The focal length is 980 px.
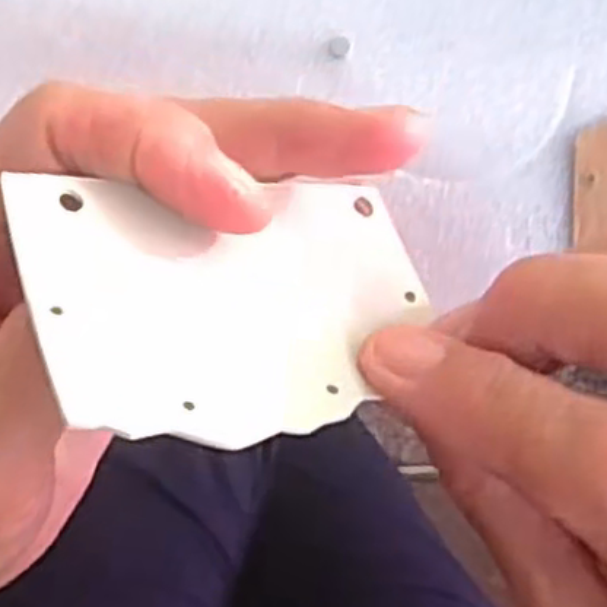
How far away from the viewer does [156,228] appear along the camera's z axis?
18.1 centimetres

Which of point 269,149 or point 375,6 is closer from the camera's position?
point 269,149

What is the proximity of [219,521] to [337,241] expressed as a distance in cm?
29.2

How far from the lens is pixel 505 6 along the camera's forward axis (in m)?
0.300

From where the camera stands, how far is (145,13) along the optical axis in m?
0.291

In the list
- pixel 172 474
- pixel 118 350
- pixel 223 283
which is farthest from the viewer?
pixel 172 474

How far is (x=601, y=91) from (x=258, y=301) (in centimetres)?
16.2

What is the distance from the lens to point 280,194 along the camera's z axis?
199 millimetres

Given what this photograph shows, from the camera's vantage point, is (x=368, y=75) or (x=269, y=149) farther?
(x=368, y=75)

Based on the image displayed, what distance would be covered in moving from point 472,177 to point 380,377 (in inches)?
4.99

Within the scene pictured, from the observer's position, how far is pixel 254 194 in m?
0.176

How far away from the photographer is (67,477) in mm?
239

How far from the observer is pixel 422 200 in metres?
0.290

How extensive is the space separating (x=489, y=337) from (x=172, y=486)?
29.8 cm

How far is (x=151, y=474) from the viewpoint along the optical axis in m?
0.446

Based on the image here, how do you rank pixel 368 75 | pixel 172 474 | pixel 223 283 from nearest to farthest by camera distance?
1. pixel 223 283
2. pixel 368 75
3. pixel 172 474

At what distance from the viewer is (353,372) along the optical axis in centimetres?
18.1

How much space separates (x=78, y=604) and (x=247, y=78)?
9.92 inches

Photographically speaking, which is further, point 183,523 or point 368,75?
point 183,523

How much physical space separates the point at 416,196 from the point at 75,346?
15.6cm

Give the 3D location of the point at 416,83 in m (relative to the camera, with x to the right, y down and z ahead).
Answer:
(0.033, -0.065, 0.293)

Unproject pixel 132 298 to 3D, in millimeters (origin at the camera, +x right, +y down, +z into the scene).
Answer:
(-30, -1, 169)

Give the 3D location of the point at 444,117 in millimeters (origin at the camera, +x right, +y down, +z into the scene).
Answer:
(41, -55, 292)
